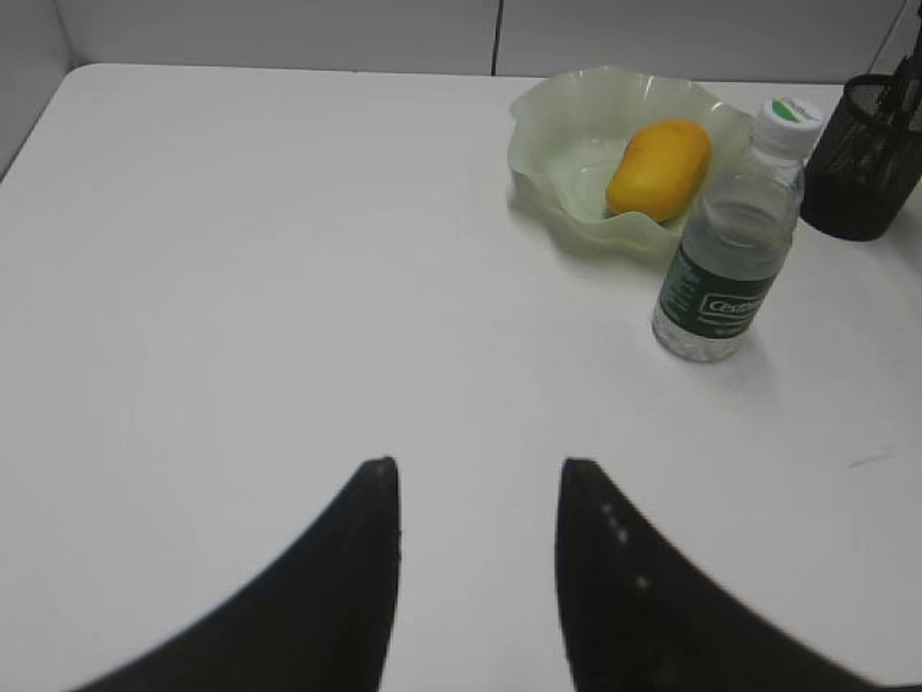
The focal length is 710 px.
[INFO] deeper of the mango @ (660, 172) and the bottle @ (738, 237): the mango
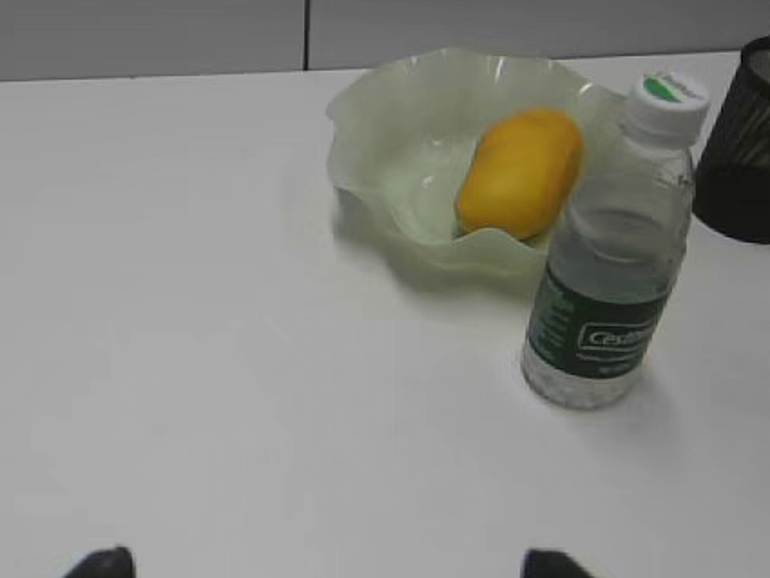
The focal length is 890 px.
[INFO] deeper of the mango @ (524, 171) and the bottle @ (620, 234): the mango
